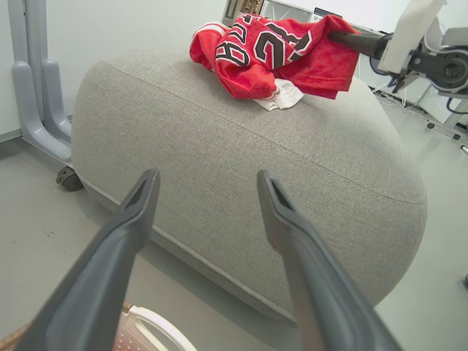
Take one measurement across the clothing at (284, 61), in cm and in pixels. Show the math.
Physical span ≈ 22.3 cm
Edges: (193, 60), (356, 62)
Span in the image = sqrt((356 - 193)^2 + (62 - 60)^2) = 163 px
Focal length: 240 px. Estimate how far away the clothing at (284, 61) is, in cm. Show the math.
Distance = focal length * physical span / span in the image = 240 * 22.3 / 163 = 32.8 cm
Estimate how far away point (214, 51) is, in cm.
32.1
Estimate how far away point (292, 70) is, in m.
0.336
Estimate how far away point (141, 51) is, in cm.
39.9
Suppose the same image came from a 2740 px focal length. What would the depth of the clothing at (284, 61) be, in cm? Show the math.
Distance = focal length * physical span / span in the image = 2740 * 22.3 / 163 = 374.9 cm
